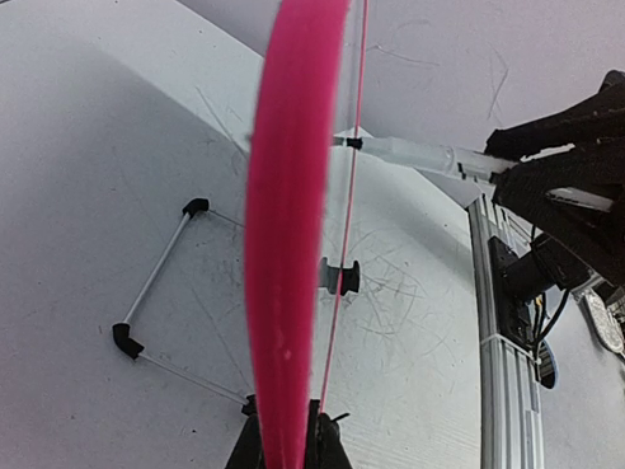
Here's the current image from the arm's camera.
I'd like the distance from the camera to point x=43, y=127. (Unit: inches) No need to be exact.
13 in
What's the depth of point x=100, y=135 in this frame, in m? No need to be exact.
0.36 m
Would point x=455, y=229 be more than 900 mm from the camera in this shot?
no
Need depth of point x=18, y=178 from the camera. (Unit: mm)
281 mm
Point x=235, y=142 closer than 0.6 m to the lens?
yes
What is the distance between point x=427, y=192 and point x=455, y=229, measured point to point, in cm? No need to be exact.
7 cm
